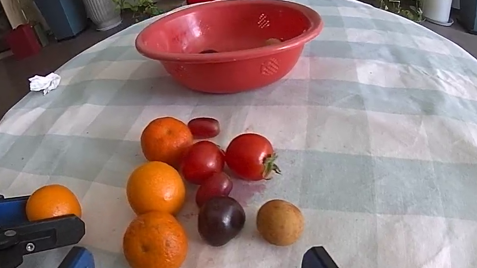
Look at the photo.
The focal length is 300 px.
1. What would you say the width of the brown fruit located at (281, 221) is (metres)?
0.028
